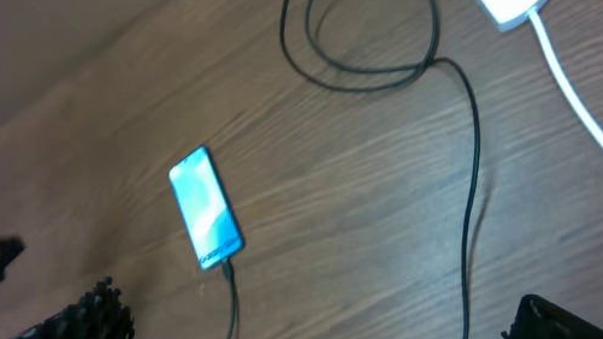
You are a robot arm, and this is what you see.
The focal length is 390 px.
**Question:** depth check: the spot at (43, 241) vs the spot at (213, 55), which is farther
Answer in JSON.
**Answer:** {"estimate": "spot at (43, 241)"}

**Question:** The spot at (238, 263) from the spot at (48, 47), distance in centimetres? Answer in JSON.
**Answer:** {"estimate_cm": 50.7}

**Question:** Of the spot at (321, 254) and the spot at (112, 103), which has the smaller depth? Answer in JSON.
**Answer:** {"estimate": "spot at (321, 254)"}

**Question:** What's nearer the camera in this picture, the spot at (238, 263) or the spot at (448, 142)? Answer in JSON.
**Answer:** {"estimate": "spot at (448, 142)"}

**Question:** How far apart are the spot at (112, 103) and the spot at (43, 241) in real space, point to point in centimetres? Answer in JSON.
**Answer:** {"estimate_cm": 27.6}

